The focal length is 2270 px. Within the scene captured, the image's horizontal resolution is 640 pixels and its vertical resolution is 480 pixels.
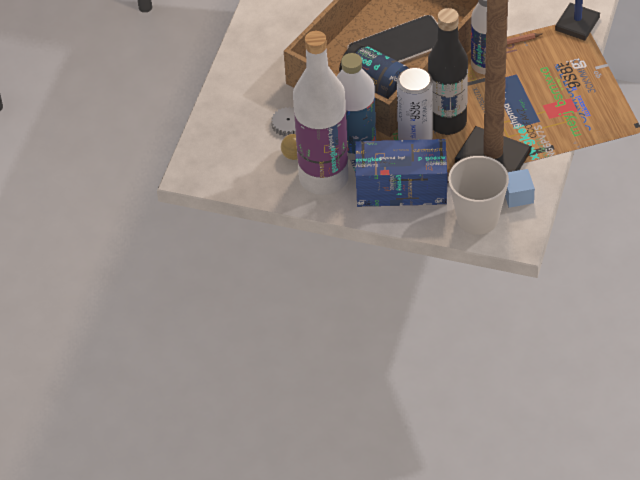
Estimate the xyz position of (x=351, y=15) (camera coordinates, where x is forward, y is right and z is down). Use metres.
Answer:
(3.641, 0.051, -0.361)

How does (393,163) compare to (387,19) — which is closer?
(393,163)

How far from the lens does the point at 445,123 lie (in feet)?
11.392

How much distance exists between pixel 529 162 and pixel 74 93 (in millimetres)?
1255

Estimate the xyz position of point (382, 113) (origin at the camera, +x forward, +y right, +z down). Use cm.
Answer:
(346.3, 9.5, -19.3)

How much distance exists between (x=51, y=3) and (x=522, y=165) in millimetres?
1451

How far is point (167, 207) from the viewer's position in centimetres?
421.7

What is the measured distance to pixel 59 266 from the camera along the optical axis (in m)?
4.140

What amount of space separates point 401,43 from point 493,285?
2.100 ft

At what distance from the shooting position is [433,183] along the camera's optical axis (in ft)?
11.044

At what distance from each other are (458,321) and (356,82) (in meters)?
0.794

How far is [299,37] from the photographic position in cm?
353.1

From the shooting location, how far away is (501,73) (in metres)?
3.294

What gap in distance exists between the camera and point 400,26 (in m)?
3.626

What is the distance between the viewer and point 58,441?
3.899m

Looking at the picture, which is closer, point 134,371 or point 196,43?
point 134,371

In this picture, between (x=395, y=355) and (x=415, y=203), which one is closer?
(x=415, y=203)
